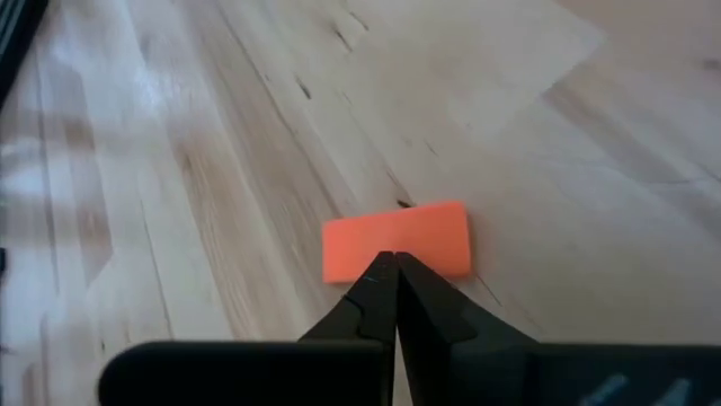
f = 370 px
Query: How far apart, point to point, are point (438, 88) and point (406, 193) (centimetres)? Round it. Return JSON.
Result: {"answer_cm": 4}
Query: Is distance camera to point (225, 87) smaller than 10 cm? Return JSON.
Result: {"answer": false}
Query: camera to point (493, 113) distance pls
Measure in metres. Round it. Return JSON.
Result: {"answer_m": 0.11}
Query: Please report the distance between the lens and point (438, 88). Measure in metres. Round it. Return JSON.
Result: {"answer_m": 0.12}
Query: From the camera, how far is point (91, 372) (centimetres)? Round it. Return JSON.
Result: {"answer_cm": 24}
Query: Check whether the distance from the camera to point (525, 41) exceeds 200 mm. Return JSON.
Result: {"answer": false}
